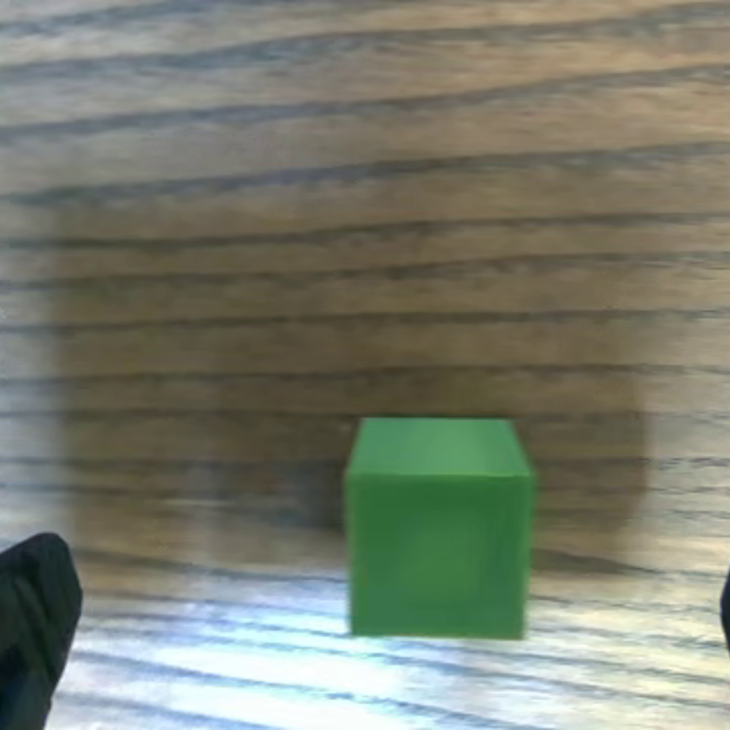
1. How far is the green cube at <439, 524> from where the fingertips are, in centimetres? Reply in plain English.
The separation between the fingertips and the green cube at <439, 524> measures 1.1 centimetres.
